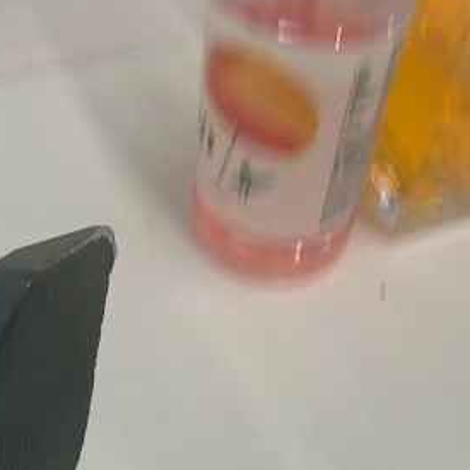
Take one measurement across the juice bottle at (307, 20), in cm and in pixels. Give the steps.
Physical size ~ 5.5 cm
Opposite edges: (208, 13), (404, 27)
Apparent size = sqrt((404 - 208)**2 + (27 - 13)**2) = 196 px
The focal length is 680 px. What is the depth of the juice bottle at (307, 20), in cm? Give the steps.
Depth = focal length * physical size / apparent size = 680 * 5.5 / 196 = 19.1 cm
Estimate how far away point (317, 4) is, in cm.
17.6
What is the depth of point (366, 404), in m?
0.209
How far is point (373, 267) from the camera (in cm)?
24.8
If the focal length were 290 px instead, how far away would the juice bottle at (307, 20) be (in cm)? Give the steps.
Depth = focal length * physical size / apparent size = 290 * 5.5 / 196 = 8.1 cm
